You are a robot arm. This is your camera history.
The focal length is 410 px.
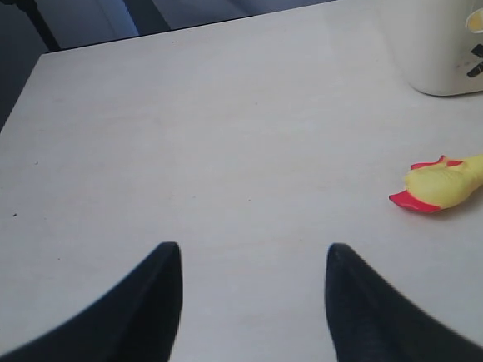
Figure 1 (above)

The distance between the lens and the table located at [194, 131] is 53.0 centimeters.
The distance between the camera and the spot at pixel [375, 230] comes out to 39.6 centimeters.
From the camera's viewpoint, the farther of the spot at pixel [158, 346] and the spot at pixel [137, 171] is the spot at pixel [137, 171].
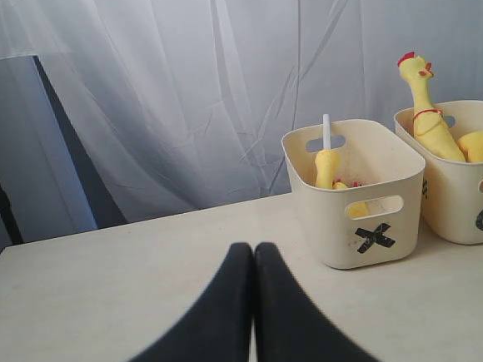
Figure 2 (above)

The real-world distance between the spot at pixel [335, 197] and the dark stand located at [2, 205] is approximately 71.7 centimeters.
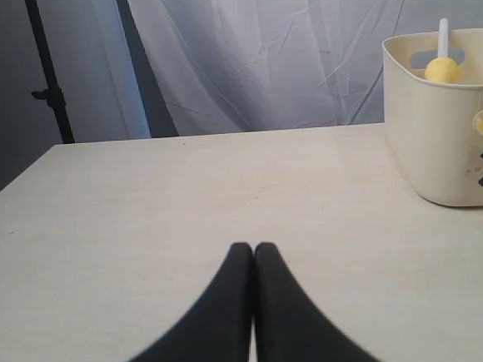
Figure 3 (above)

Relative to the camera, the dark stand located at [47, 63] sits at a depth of 78.6 centimeters.
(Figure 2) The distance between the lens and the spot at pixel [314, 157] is 77.1 centimeters.
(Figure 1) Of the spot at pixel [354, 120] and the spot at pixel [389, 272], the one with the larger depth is the spot at pixel [354, 120].
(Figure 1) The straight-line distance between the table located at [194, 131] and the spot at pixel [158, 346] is 44.5 centimeters.
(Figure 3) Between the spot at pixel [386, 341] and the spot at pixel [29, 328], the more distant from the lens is the spot at pixel [29, 328].
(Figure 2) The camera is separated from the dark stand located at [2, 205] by 88.6 centimeters.
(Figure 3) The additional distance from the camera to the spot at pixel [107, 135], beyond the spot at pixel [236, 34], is 30.9 centimeters.
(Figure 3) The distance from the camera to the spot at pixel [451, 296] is 35.1 centimeters.
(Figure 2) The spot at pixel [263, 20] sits 81.4 centimeters from the camera.
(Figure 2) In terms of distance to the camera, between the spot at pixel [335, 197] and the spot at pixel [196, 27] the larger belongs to the spot at pixel [196, 27].
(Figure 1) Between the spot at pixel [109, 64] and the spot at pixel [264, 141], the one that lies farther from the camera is the spot at pixel [109, 64].
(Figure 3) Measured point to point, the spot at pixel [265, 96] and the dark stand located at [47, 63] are 42.8 centimeters apart.
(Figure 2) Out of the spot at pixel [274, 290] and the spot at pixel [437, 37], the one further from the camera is the spot at pixel [437, 37].
